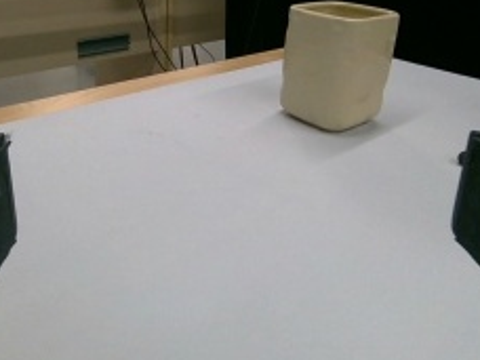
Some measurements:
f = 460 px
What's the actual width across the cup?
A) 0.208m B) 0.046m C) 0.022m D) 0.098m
D) 0.098m
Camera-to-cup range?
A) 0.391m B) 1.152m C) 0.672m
A) 0.391m
